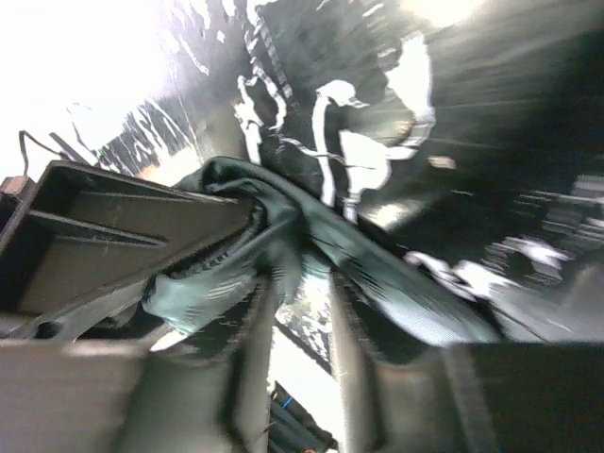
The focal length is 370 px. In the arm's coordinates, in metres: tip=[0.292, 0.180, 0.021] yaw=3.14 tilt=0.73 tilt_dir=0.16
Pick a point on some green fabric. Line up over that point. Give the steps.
Green fabric: pixel (422, 309)
Going straight down, the gripper lands at: (321, 257)
Error right in the image ≈ 0.044 m
Error up in the image ≈ 0.019 m (measured in the arm's xy plane; from this camera angle, the point appears below the landing spot)
Image right, in the arm's axes = (cos(yaw), sin(yaw)) = (cos(3.14), sin(3.14)) = (-1.000, 0.002)
Image up, in the arm's axes = (-sin(yaw), cos(yaw)) = (-0.002, -1.000)
Move = error right × image right + error up × image up = 0.044 × (-1.000, 0.002) + 0.019 × (-0.002, -1.000) = (-0.044, -0.019) m
New position = tip + move = (0.292, 0.180) + (-0.044, -0.019) = (0.248, 0.161) m
Distance to move = √((-0.044)² + (-0.019)²) = 0.048 m
Lined up before the move (within 0.02 m)? 0.048 ≥ 0.02, so no
